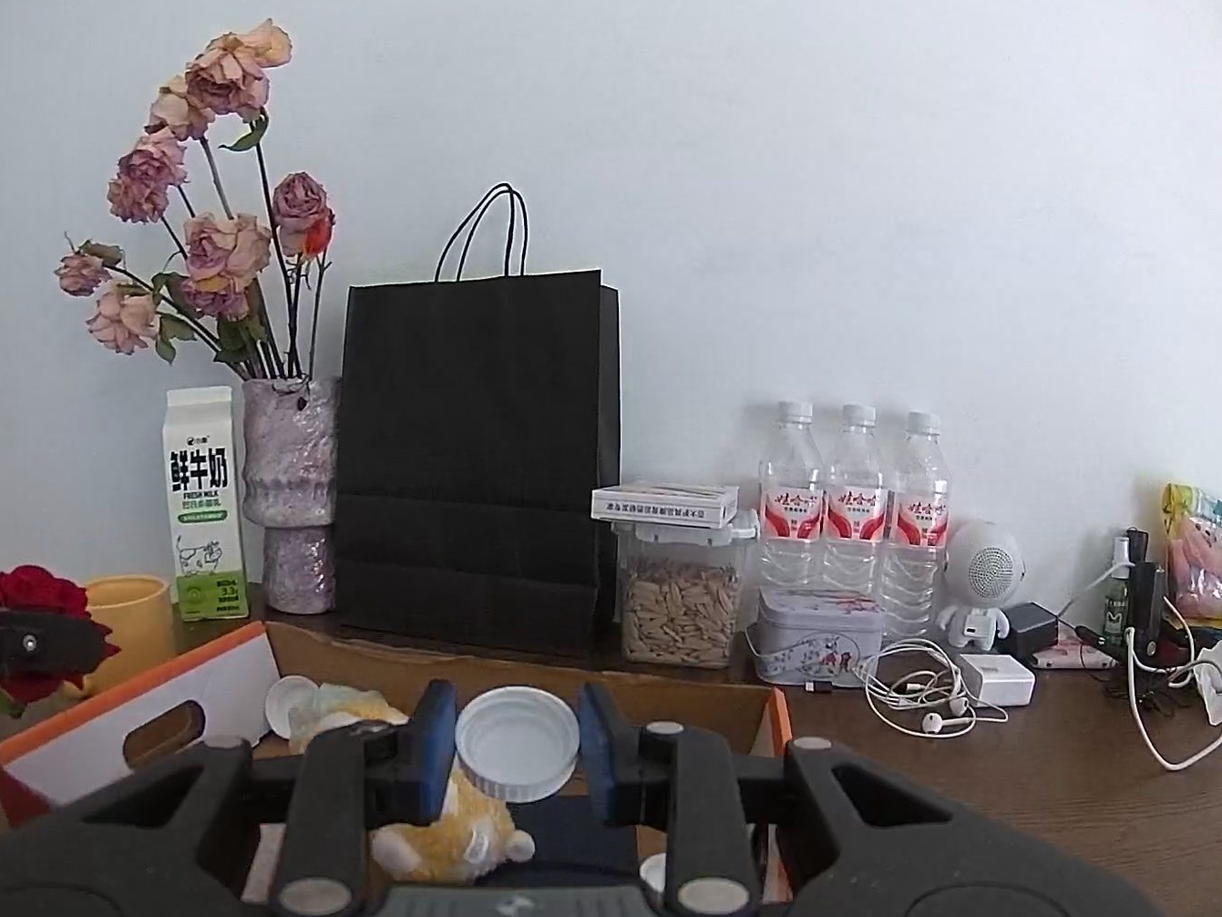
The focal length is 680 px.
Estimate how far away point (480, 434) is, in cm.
57.9
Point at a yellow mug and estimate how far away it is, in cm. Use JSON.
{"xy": [133, 605], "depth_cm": 44.5}
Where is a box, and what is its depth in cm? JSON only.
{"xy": [806, 634], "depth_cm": 50.0}
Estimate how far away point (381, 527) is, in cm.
62.3
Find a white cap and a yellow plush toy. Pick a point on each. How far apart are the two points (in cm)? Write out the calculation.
White cap: at (518, 741), depth ≈ 12.7 cm
Yellow plush toy: at (472, 836), depth ≈ 23.8 cm
Difference in the image plane ≈ 7.5 cm
Depth difference = 23.8 - 12.7 = 11.1 cm
Straight-line distance = √(difference in the image plane² + depth difference²) = √(7.5² + 11.1²) = 13.4 cm
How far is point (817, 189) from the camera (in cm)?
54.8
